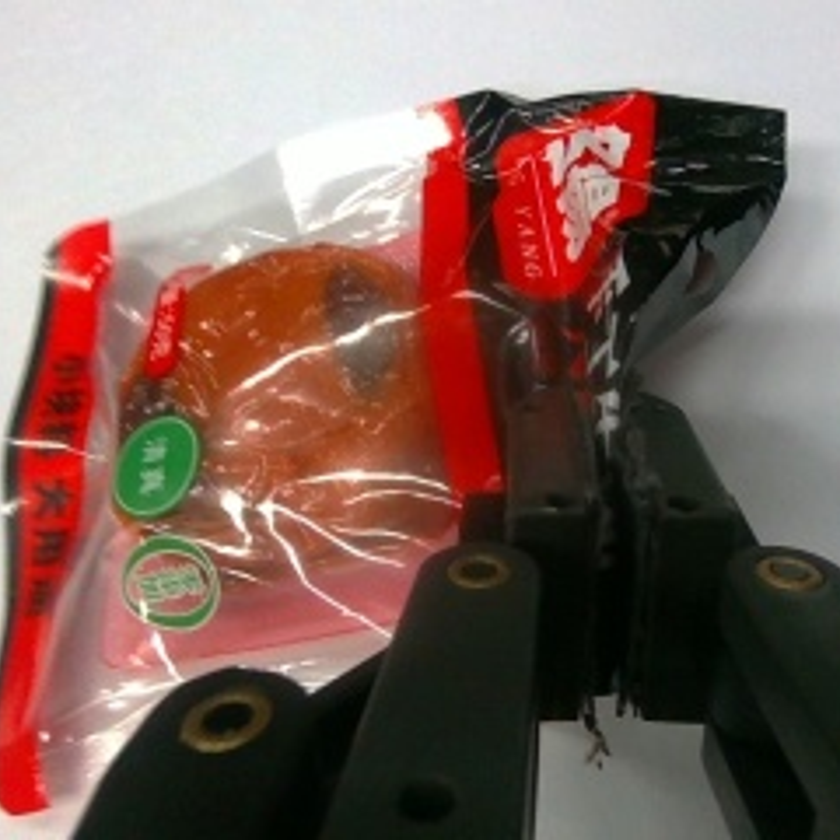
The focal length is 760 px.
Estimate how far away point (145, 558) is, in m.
0.121
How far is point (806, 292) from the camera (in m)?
0.136
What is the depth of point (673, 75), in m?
0.166
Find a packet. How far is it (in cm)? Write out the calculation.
Position in the image: (306, 323)
Edge pixels: (9, 544), (781, 188)
Size in the image = √((781 − 9)² + (544 − 188)²) = 850 px
True size ≈ 14.7 cm
Distance from the camera = focal length × true size / size in the image = 760 × 14.7 / 850 = 13.1 cm
